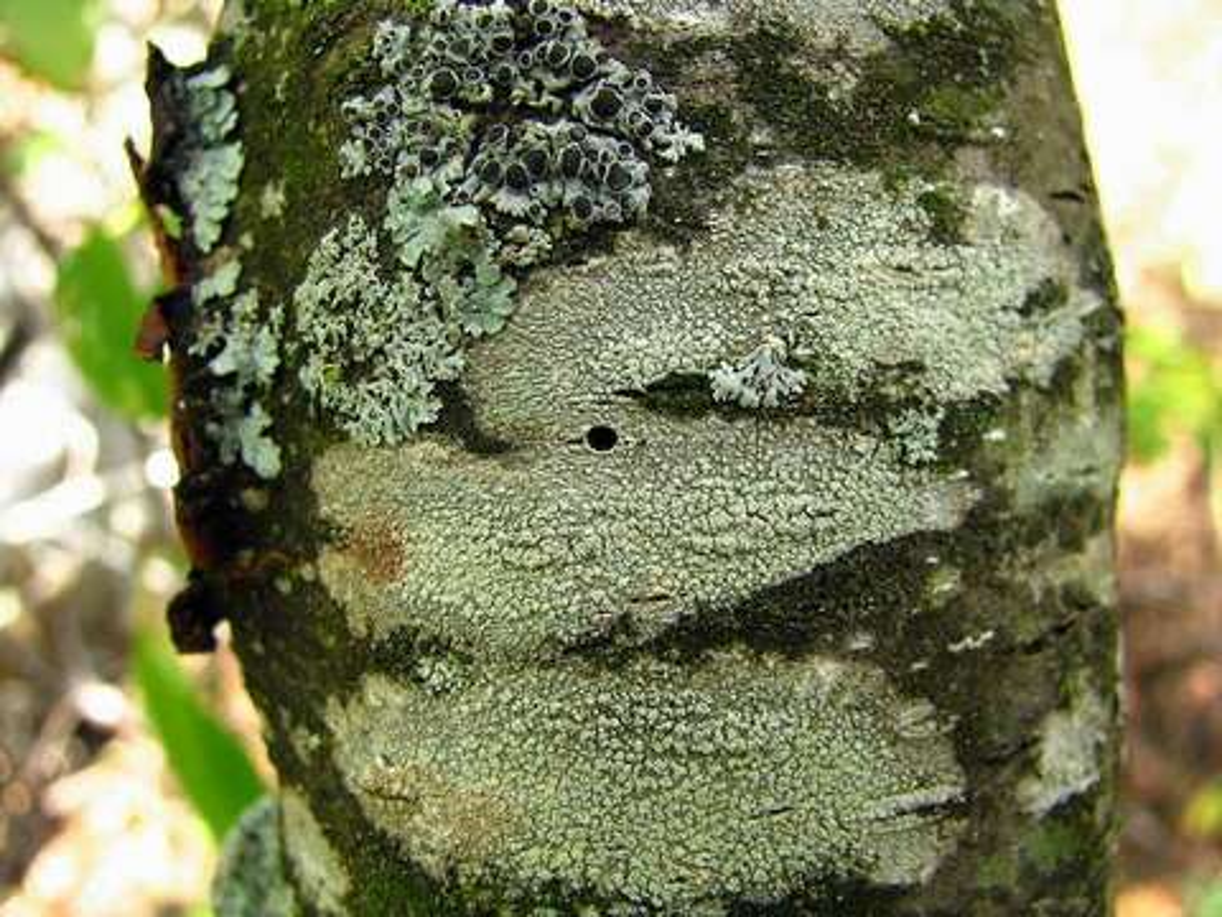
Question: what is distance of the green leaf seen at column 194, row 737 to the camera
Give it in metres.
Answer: 0.224 m

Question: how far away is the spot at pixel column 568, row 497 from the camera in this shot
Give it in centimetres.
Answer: 11.3 cm

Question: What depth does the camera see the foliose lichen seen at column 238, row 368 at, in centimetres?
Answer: 12.3 cm

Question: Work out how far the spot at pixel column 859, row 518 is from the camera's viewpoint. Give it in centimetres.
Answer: 11.4 cm

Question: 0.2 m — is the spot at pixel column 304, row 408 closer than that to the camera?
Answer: Yep

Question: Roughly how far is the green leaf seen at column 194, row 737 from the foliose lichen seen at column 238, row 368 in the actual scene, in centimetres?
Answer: 11.0 cm

